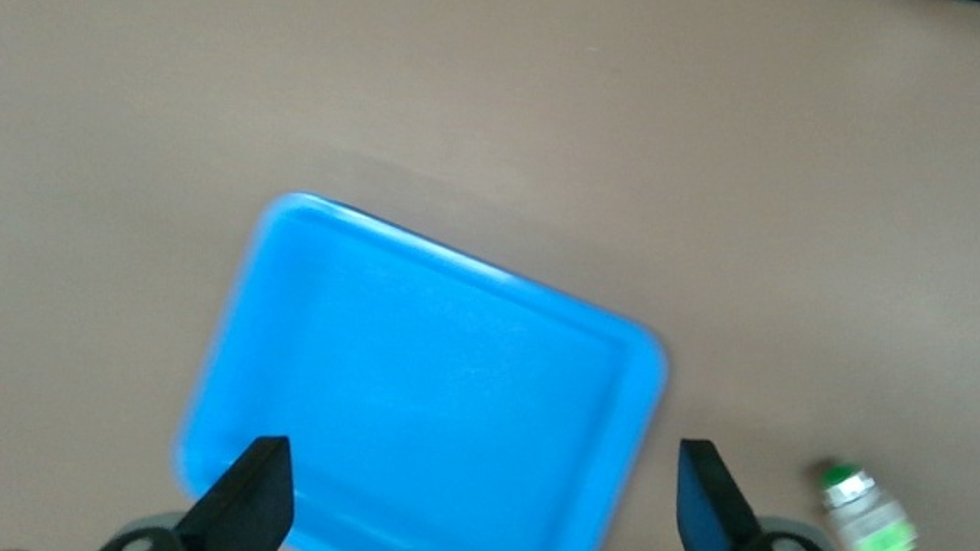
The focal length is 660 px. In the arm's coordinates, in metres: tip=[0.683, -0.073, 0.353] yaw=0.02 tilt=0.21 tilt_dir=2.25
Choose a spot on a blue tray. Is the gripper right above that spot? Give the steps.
Blue tray: pixel (462, 407)
Going straight down, the gripper lands at: (574, 342)
Gap right in the picture ≈ -0.091 m
Gap up in the picture ≈ -0.050 m
Picture right, in the arm's axes = (cos(yaw), sin(yaw)) = (cos(0.02), sin(0.02)) = (1.000, 0.020)
Picture up, in the arm's axes = (-sin(yaw), cos(yaw)) = (-0.020, 1.000)
Move = gap right * picture right + gap up * picture up = -0.091 * (1.000, 0.020) + (-0.050) * (-0.020, 1.000) = (-0.090, -0.052) m
New position = tip + move = (0.683, -0.073) + (-0.090, -0.052) = (0.593, -0.125) m
Length of the move = sqrt((-0.090)^2 + (-0.052)^2) = 0.104 m
Lined up (within 0.02 m)? 0.104 >= 0.02, so no
